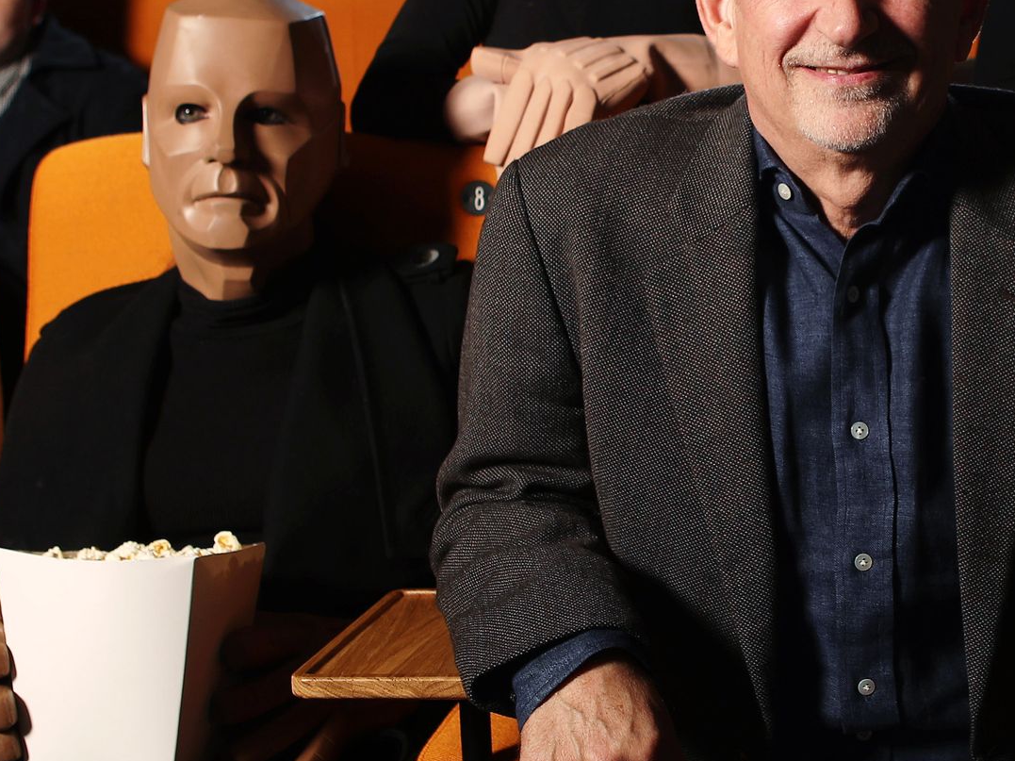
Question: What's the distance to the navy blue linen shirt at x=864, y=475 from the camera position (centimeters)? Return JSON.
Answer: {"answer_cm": 165.6}

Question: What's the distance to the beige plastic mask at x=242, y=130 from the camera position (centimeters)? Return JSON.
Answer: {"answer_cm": 201.0}

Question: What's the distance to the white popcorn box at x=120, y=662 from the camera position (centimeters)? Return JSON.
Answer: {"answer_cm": 169.4}

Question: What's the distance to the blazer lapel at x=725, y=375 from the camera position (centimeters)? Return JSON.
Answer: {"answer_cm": 164.4}

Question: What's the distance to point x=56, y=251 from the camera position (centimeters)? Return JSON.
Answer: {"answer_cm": 218.1}

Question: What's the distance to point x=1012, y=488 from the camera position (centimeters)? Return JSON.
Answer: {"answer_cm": 163.4}

